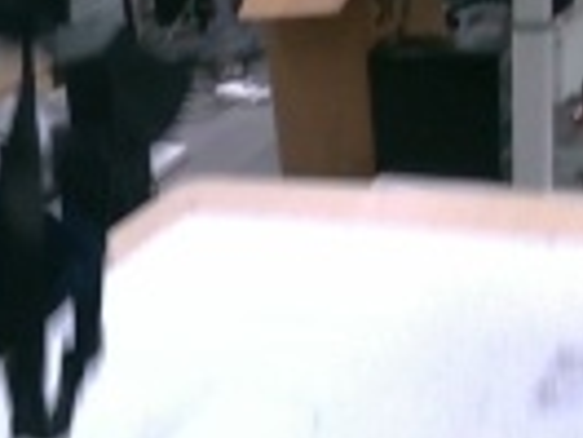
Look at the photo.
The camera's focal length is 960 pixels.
Please tell me the depth of the point at (x=200, y=117) as seen from the camera. Answer in a sentence.

The depth of the point at (x=200, y=117) is 10.3 feet.

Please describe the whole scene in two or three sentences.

A bright white surface edged with a pale tan border fills most of the lower part of the view, while dark parts, apparently belonging to a gripper, extend down the left side. Beyond the surface stand a brown object resembling a cardboard box, a black boxy object and a light grey vertical post. Further indistinct items are visible on a grey floor in the background.

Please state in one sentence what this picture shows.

The picture shows a bright white surface with a light tan border, with dark gripper-like parts at the left and a brown box-like object in the background.

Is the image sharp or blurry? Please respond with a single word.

Blurry

What's the distance from my viewpoint to the point at (x=6, y=276)? Answer in a sentence.

The camera sees the point at (x=6, y=276) at a depth of 0.9 feet.

Would the point at (x=474, y=196) be farther from the viewpoint than the point at (x=417, y=68)? (yes/no)

No.

Can you measure the point at (x=6, y=276) to the point at (x=523, y=50)? Answer in a sentence.

The point at (x=523, y=50) lies at a distance from the point at (x=6, y=276) of about 6.3 feet.

